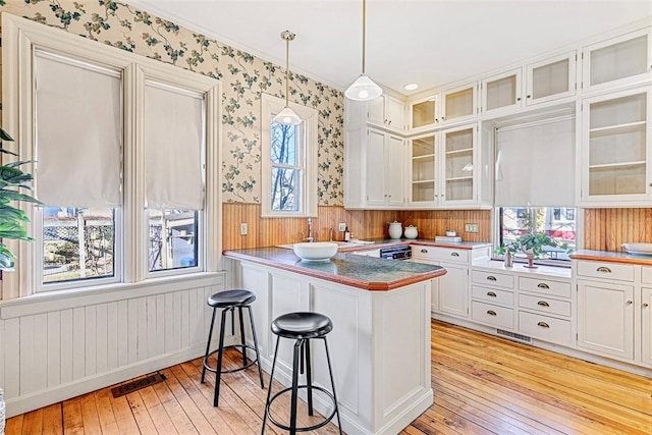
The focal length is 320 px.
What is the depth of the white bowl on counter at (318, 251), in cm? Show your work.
Opposite edges: (293, 250), (338, 250)
Real span ≈ 33.0 cm
Span in the image = 338 - 293 = 45 px
Distance = focal length · real span / span in the image = 320 · 33.0 / 45 = 234.7 cm
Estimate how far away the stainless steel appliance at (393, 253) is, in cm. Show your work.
Opposite edges: (379, 252), (411, 252)
Real span ≈ 38.3 cm
Span in the image = 411 - 379 = 32 px
Distance = focal length · real span / span in the image = 320 · 38.3 / 32 = 383.0 cm
